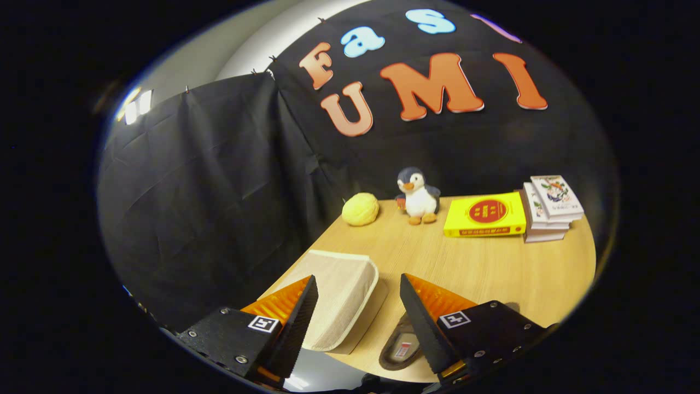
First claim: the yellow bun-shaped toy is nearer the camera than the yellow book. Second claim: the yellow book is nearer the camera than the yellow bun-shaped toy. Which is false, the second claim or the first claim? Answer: the first claim
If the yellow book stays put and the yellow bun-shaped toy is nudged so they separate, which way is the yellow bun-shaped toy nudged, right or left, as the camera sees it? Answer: left
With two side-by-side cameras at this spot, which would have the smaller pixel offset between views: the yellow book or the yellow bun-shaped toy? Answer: the yellow bun-shaped toy
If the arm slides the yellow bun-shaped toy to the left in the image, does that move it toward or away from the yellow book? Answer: away from
